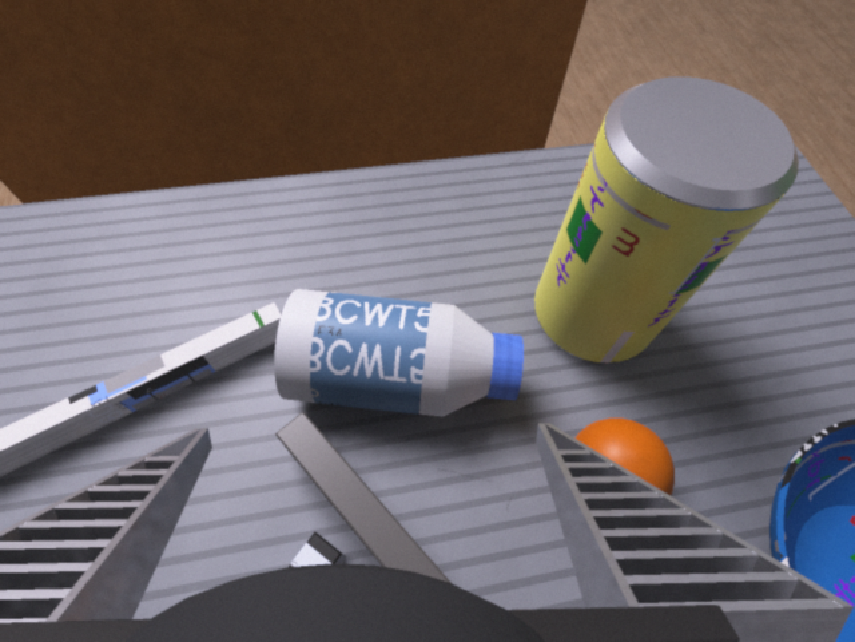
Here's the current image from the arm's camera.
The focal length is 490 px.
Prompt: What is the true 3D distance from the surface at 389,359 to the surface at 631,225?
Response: 0.105 metres

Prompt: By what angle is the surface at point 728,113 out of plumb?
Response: 90°

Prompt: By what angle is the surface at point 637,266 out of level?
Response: 90°

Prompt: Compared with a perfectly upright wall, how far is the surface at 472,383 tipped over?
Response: 30°

